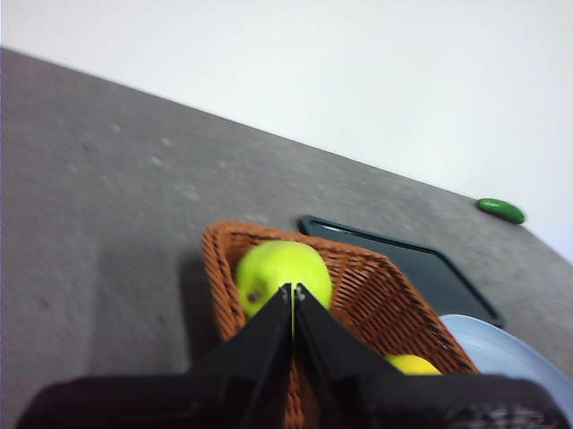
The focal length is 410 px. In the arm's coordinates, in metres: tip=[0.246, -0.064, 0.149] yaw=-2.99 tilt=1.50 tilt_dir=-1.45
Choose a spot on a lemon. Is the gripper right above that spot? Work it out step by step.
Lemon: pixel (411, 364)
Spot straight below the gripper: below the picture
Gap right in the picture ≈ 0.119 m
Gap up in the picture ≈ 0.090 m
Picture right, in the arm's axes = (cos(yaw), sin(yaw)) = (cos(-2.99), sin(-2.99)) = (-0.989, -0.151)
Picture up, in the arm's axes = (-sin(yaw), cos(yaw)) = (0.151, -0.989)
Move = gap right · picture right + gap up · picture up = 0.119 · (-0.989, -0.151) + 0.090 · (0.151, -0.989) = (-0.104, -0.107) m
New position = tip + move = (0.246, -0.064) + (-0.104, -0.107) = (0.142, -0.171) m
Length of the move = √((-0.104)² + (-0.107)²) = 0.149 m
Lined up (within 0.02 m)? 0.149 ≥ 0.02, so no
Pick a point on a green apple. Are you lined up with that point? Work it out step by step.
Green apple: pixel (279, 273)
Spot straight below the gripper: below the picture
Gap right in the picture ≈ 0.020 m
Gap up in the picture ≈ 0.115 m
Picture right, in the arm's axes = (cos(yaw), sin(yaw)) = (cos(-2.99), sin(-2.99)) = (-0.989, -0.151)
Picture up, in the arm's axes = (-sin(yaw), cos(yaw)) = (0.151, -0.989)
Move = gap right · picture right + gap up · picture up = 0.020 · (-0.989, -0.151) + 0.115 · (0.151, -0.989) = (-0.002, -0.117) m
New position = tip + move = (0.246, -0.064) + (-0.002, -0.117) = (0.244, -0.181) m
Length of the move = √((-0.002)² + (-0.117)²) = 0.117 m
Lined up (within 0.02 m)? 0.117 ≥ 0.02, so no
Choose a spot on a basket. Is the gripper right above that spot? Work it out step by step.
Basket: pixel (376, 286)
Spot straight below the gripper: below the picture
Gap right in the picture ≈ 0.130 m
Gap up in the picture ≈ 0.209 m
Picture right, in the arm's axes = (cos(yaw), sin(yaw)) = (cos(-2.99), sin(-2.99)) = (-0.989, -0.151)
Picture up, in the arm's axes = (-sin(yaw), cos(yaw)) = (0.151, -0.989)
Move = gap right · picture right + gap up · picture up = 0.130 · (-0.989, -0.151) + 0.209 · (0.151, -0.989) = (-0.097, -0.226) m
New position = tip + move = (0.246, -0.064) + (-0.097, -0.226) = (0.149, -0.290) m
Length of the move = √((-0.097)² + (-0.226)²) = 0.246 m
Lined up (within 0.02 m)? 0.246 ≥ 0.02, so no
